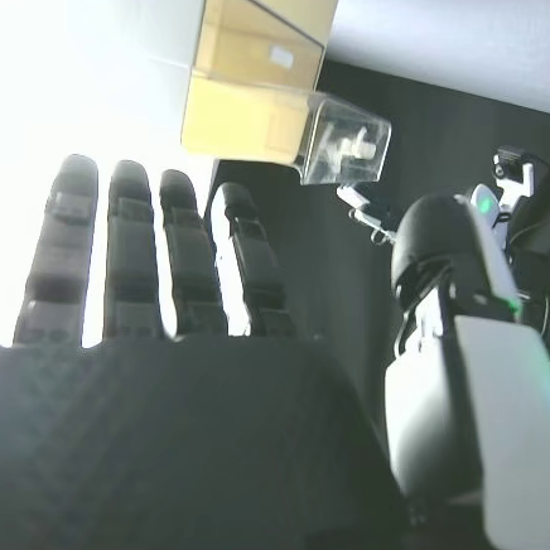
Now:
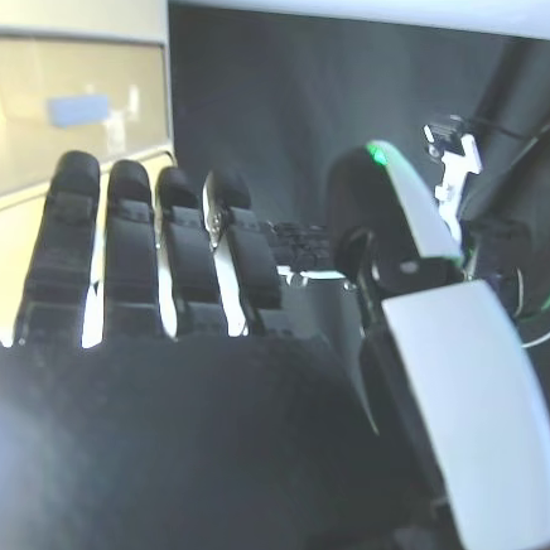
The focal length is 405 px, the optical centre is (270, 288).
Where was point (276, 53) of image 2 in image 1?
[386, 104]
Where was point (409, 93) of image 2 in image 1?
[489, 156]
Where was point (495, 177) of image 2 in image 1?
out of view
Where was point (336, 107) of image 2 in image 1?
[425, 155]
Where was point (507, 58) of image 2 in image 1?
out of view
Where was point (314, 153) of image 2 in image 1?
[398, 189]
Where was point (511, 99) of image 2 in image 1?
out of view
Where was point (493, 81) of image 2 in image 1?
out of view
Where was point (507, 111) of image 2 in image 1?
out of view
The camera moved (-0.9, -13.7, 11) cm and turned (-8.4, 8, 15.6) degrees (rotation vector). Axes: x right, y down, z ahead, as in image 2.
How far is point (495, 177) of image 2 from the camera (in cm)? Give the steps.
Match in image 1: out of view, so can't triangulate
Estimated depth ≈ 65.7 cm
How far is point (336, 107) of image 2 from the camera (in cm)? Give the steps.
Match in image 1: (425, 155)
Lens distortion: small
Without the rotation = (425, 155) rotated by (8.4, -8, -15.6) degrees = (322, 61)
Disparity in y = 61 - 107 = -46 px
Pixels from centre = 61 - 288 = -227 px
Depth = (focal length × move down - pixels from centre × move ahead) / disparity = (405 × (-13.7) - (-227) × 11) / (-46) = (-5548.5 - (-2497)) / (-46) = -3051.5 / (-46) = 66.3 cm
